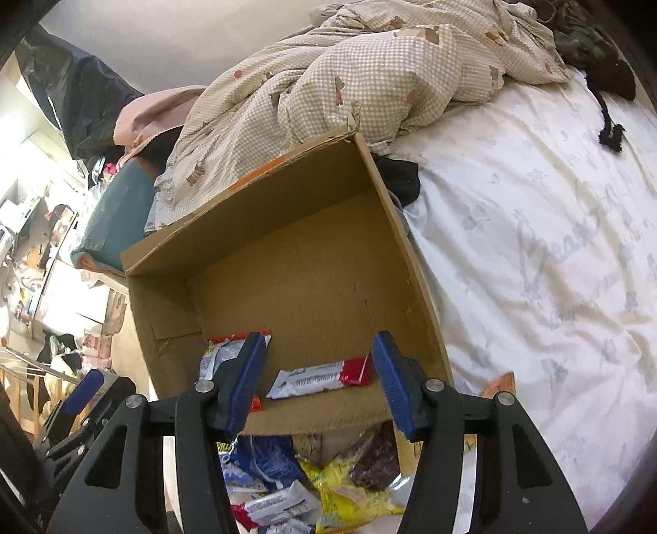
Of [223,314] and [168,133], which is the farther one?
[168,133]

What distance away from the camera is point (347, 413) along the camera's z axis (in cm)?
16.3

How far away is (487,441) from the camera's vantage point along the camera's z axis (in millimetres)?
54

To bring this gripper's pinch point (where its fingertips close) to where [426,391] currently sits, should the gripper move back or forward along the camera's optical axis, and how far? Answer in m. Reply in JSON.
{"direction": "back", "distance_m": 0.058}

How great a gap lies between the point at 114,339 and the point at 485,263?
252.4cm

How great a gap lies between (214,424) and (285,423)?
5.24 inches

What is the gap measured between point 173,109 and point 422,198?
100.4cm

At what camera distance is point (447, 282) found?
224mm

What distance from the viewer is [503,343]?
0.172 metres

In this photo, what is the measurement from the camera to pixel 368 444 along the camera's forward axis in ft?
0.574

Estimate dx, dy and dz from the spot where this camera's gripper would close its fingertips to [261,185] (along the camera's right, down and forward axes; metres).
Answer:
(-0.043, -0.101, 0.046)

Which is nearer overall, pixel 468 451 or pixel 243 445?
pixel 468 451

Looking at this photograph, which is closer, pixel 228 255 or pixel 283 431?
pixel 283 431

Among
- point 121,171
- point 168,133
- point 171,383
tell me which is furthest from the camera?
point 168,133

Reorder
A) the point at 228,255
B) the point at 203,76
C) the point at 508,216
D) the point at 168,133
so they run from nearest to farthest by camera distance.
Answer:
the point at 508,216 → the point at 228,255 → the point at 168,133 → the point at 203,76

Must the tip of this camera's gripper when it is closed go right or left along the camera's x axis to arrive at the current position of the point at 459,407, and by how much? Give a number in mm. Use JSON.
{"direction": "right", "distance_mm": 43}

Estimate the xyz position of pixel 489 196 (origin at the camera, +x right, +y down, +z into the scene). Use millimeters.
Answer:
(190, -85, 225)

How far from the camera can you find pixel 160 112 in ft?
2.240

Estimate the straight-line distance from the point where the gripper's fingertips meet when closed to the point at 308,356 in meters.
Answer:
0.138

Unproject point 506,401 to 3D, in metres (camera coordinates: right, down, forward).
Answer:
(0.064, 0.044, 0.060)

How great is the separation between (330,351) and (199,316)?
189 mm

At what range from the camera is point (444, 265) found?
234mm

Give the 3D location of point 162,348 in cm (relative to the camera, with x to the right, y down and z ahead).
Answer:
(-18.1, 8.8, 24.5)

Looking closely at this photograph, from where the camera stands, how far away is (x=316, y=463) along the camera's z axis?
19.0 cm

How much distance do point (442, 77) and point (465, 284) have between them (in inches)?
10.77

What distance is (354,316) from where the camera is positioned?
0.245 m

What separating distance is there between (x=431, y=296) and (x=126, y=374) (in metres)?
1.970
